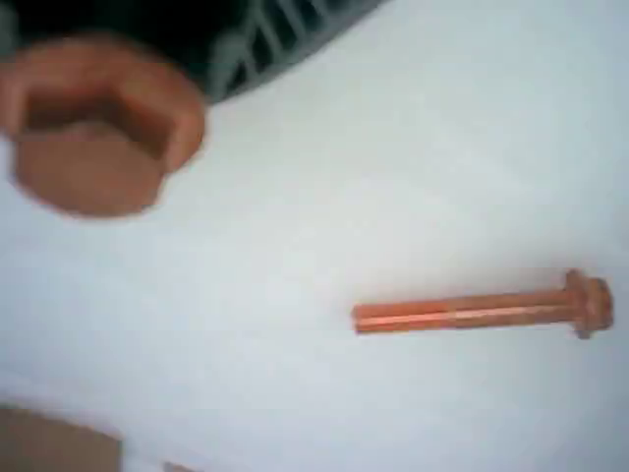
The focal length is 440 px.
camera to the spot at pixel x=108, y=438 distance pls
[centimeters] About 19.8 cm.
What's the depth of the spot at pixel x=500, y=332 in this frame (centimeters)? About 21.9 cm.
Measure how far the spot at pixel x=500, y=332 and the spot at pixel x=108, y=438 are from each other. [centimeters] About 18.9 cm.
